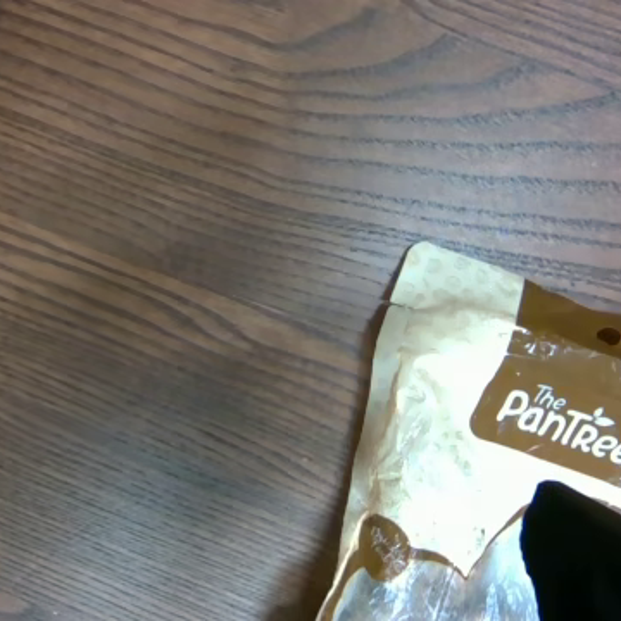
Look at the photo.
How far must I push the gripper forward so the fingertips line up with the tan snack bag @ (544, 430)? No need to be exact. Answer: 96 millimeters
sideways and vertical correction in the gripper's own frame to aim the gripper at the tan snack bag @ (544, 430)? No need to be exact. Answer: Right: 115 millimeters, down: 58 millimeters
